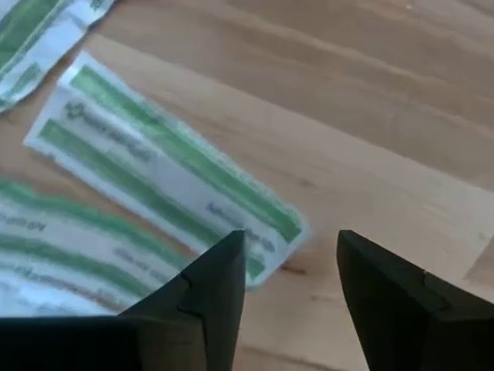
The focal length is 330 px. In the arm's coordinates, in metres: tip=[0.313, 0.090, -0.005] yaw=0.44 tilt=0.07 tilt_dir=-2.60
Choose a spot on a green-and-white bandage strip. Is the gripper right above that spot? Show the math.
Green-and-white bandage strip: pixel (30, 235)
Spot straight below the gripper: (296, 231)
Error right in the picture: about -0.093 m
Error up in the picture: about -0.001 m
Picture right, in the arm's axes = (cos(yaw), sin(yaw)) = (cos(0.44), sin(0.44)) = (0.905, 0.426)
Picture up, in the arm's axes = (-sin(yaw), cos(yaw)) = (-0.426, 0.905)
Move = error right * picture right + error up * picture up = -0.093 * (0.905, 0.426) + (-0.001) * (-0.426, 0.905) = (-0.084, -0.041) m
New position = tip + move = (0.313, 0.090) + (-0.084, -0.041) = (0.229, 0.049) m
Distance to move = sqrt((-0.084)^2 + (-0.041)^2) = 0.093 m
Lined up (within 0.02 m)? 0.093 >= 0.02, so no
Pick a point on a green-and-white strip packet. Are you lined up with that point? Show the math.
Green-and-white strip packet: pixel (129, 148)
Spot straight below the gripper: (296, 231)
Error right in the picture: about -0.055 m
Error up in the picture: about 0.029 m
Picture right, in the arm's axes = (cos(yaw), sin(yaw)) = (cos(0.44), sin(0.44)) = (0.905, 0.426)
Picture up, in the arm's axes = (-sin(yaw), cos(yaw)) = (-0.426, 0.905)
Move = error right * picture right + error up * picture up = -0.055 * (0.905, 0.426) + 0.029 * (-0.426, 0.905) = (-0.062, 0.003) m
New position = tip + move = (0.313, 0.090) + (-0.062, 0.003) = (0.251, 0.093) m
Distance to move = sqrt((-0.062)^2 + 0.003^2) = 0.062 m
Lined up (within 0.02 m)? 0.062 >= 0.02, so no
